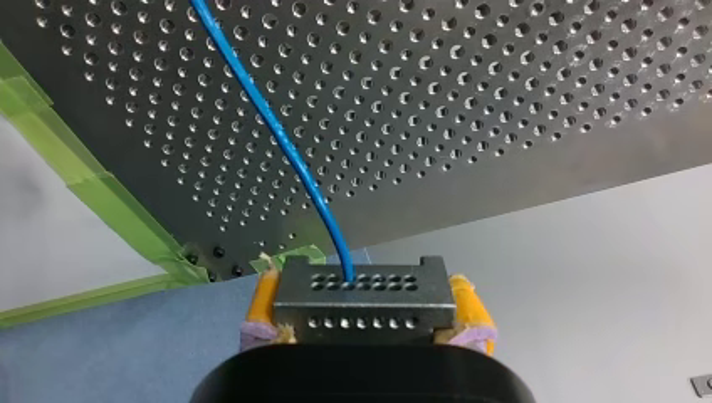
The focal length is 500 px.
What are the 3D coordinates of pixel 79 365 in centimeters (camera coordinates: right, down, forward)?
(-36.4, 19.6, 66.5)

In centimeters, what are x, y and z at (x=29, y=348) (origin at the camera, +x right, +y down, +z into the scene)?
(-42.4, 17.1, 65.4)

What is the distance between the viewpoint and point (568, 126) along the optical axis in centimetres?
36.0

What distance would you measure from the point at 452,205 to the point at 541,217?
1.001 feet

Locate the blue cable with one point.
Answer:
(277,135)

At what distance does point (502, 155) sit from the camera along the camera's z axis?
379 mm

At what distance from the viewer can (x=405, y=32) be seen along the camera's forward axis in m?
0.311

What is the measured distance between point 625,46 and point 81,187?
1.343 ft

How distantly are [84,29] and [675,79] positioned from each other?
1.242 ft

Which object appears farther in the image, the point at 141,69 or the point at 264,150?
the point at 264,150

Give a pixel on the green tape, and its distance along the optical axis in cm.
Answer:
(109, 210), 43.2 cm

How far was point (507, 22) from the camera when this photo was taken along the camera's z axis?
1.002ft

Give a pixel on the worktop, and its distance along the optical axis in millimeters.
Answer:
[504, 101], 345 millimeters

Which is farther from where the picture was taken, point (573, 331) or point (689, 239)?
point (573, 331)

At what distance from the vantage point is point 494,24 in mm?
306

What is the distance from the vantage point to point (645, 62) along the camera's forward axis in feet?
1.067

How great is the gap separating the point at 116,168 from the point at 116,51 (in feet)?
0.342

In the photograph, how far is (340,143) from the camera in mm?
377

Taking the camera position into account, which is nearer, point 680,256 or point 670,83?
point 670,83

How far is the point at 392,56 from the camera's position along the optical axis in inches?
12.69

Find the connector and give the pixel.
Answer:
(361, 289)
